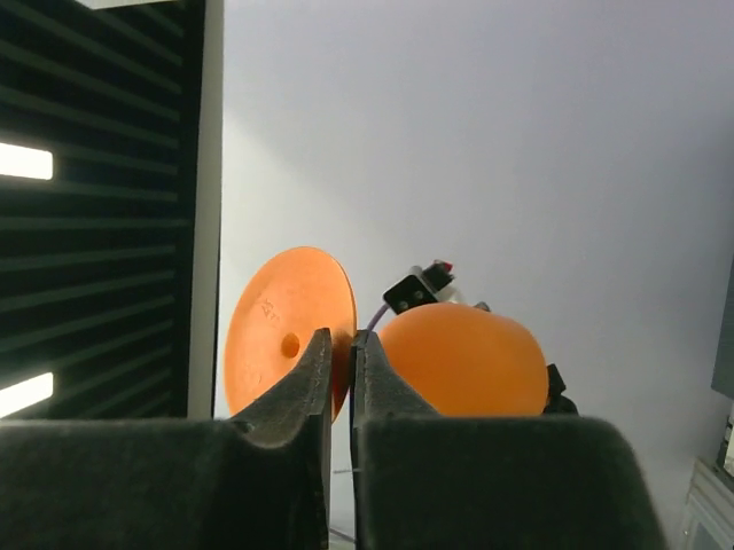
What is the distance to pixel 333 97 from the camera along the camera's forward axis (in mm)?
797

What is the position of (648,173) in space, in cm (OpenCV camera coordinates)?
(45.0, -16.9, 71.9)

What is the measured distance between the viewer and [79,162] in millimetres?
2267

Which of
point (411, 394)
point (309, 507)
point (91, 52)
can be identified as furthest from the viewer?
point (91, 52)

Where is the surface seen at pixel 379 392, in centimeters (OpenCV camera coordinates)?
(0.2, 2.3, 8.9)

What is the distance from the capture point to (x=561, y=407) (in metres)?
0.434

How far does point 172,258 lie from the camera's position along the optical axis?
3.009 meters

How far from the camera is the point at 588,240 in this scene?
0.752 metres

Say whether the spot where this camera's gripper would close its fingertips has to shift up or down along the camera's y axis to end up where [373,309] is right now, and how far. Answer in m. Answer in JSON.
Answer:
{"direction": "down", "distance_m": 0.040}

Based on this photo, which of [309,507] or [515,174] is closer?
[309,507]

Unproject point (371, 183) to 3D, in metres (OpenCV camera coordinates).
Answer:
(0.001, -0.169, 0.808)

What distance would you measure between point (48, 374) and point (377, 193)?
7.615ft

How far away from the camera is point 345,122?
0.800 m

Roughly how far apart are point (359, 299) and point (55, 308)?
215.9cm

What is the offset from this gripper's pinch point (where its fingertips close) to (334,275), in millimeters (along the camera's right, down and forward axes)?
(-7, -20, 5)

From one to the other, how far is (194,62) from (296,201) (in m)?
2.487

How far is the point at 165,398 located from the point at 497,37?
3.177m

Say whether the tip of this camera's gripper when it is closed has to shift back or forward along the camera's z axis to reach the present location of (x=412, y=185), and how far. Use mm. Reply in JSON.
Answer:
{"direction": "forward", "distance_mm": 645}

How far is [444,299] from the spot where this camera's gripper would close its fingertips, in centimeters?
26.9

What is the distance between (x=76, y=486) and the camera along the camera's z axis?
0.030 metres

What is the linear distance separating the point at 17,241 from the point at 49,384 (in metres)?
0.760

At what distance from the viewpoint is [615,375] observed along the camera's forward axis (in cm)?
77.7

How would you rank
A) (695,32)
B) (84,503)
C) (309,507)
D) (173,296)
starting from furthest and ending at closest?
(173,296), (695,32), (309,507), (84,503)

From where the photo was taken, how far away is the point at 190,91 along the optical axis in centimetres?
280.2

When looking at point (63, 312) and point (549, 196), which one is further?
point (63, 312)

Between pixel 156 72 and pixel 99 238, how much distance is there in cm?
100.4
